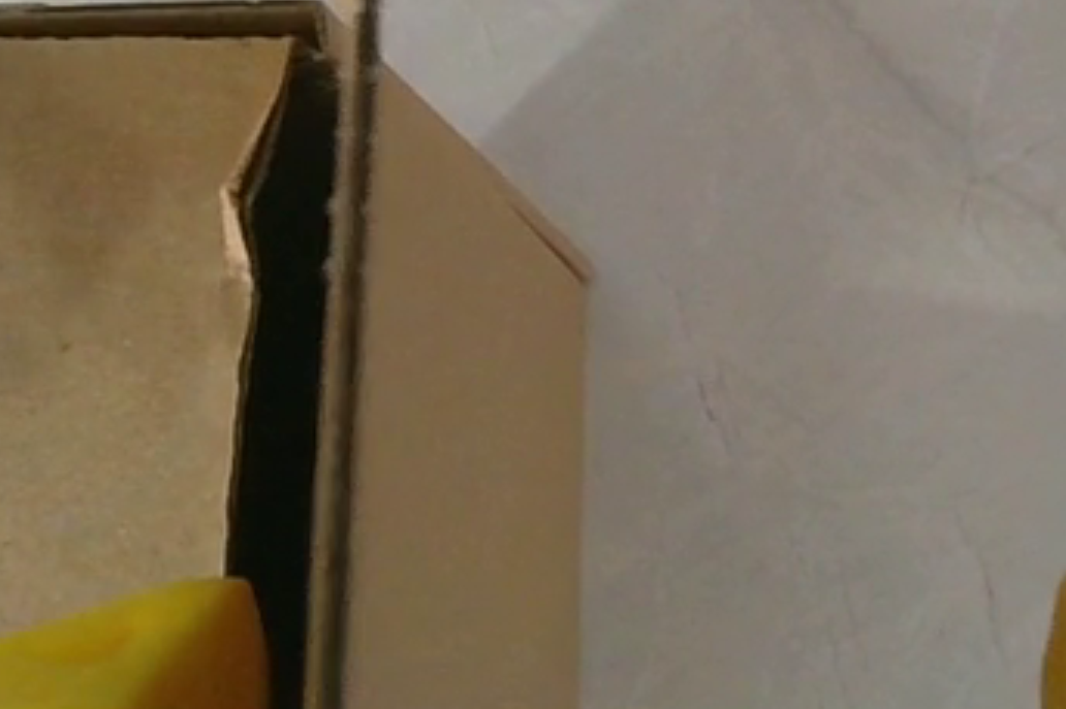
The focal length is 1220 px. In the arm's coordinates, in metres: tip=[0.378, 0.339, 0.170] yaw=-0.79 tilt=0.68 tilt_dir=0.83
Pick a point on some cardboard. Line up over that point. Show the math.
Cardboard: at (159, 295)
Where the gripper would land: (685, 530)
Error right in the picture: about -0.041 m
Error up in the picture: about 0.028 m
Picture right, in the arm's axes = (cos(yaw), sin(yaw)) = (cos(-0.79), sin(-0.79)) = (0.704, -0.710)
Picture up, in the arm's axes = (-sin(yaw), cos(yaw)) = (0.710, 0.704)
Move = error right * picture right + error up * picture up = -0.041 * (0.704, -0.710) + 0.028 * (0.710, 0.704) = (-0.009, 0.049) m
Target = tip + move = (0.378, 0.339) + (-0.009, 0.049) = (0.369, 0.388) m
Length of the move = sqrt((-0.009)^2 + 0.049^2) = 0.050 m
Lined up already (within 0.02 m)? 0.050 >= 0.02, so no
